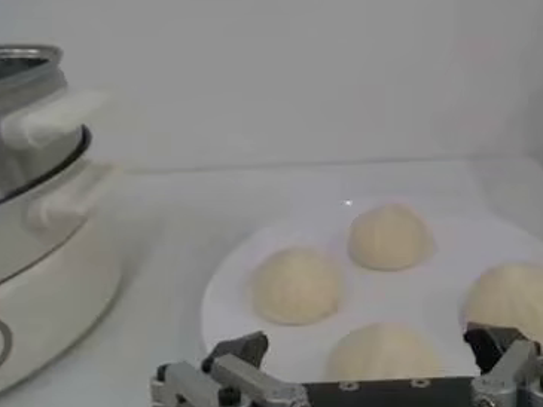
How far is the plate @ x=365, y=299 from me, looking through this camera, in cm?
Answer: 43.0cm
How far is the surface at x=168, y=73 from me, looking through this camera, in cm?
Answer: 70.3cm
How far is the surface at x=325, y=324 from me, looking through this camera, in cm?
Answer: 40.9cm
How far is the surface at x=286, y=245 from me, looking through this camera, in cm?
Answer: 51.8cm
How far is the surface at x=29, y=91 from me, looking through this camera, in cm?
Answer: 38.8cm
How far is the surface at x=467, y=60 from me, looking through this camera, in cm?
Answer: 63.9cm
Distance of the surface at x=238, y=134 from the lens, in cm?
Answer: 73.3cm
